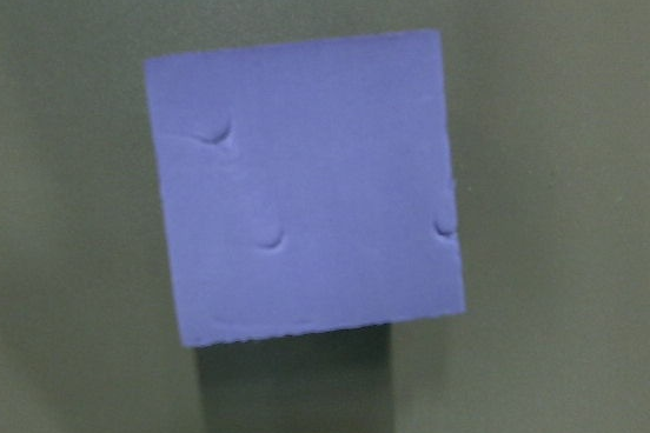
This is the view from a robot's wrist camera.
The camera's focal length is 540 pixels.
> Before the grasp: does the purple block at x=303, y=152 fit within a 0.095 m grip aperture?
Yes.
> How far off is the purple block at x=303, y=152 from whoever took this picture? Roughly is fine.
0.11 m.
